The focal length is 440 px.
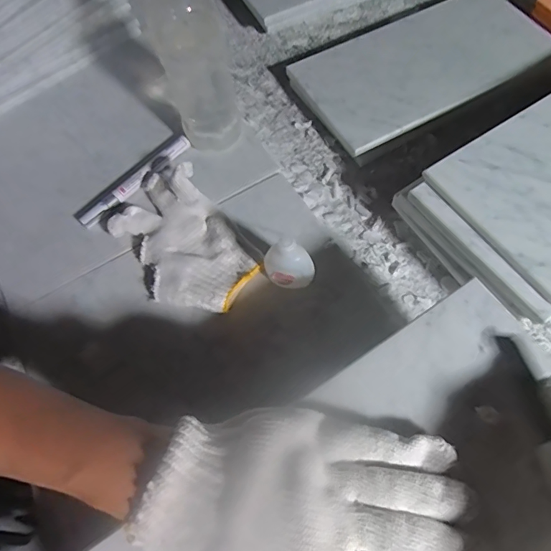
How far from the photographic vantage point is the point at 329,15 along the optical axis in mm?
590

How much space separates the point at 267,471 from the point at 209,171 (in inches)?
13.23

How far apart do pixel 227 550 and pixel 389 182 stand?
38.3 centimetres

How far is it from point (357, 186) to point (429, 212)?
10.8cm

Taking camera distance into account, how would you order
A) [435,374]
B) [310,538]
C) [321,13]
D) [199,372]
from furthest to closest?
1. [321,13]
2. [199,372]
3. [435,374]
4. [310,538]

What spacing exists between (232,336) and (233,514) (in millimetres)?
197

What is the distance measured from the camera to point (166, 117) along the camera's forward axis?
520mm

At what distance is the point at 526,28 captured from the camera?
524 millimetres

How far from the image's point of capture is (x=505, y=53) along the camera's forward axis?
0.509 metres

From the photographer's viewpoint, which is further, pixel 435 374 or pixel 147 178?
pixel 147 178

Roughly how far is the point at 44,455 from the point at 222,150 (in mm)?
346

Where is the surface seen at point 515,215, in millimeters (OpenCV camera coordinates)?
(200, -50, 361)

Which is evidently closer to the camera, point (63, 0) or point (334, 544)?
point (334, 544)

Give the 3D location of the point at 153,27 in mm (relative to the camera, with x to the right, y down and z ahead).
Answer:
(-109, -222, 387)

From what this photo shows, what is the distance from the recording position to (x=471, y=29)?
0.532m

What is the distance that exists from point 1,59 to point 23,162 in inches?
4.59

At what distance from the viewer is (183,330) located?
408mm

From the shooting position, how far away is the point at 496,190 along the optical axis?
372mm

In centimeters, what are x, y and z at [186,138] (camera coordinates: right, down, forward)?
(-10.0, -15.4, 48.8)

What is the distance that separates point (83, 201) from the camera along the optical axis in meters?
0.477

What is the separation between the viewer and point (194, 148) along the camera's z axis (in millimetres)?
491

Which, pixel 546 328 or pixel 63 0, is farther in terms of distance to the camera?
pixel 63 0

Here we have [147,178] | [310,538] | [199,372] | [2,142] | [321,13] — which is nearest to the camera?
[310,538]
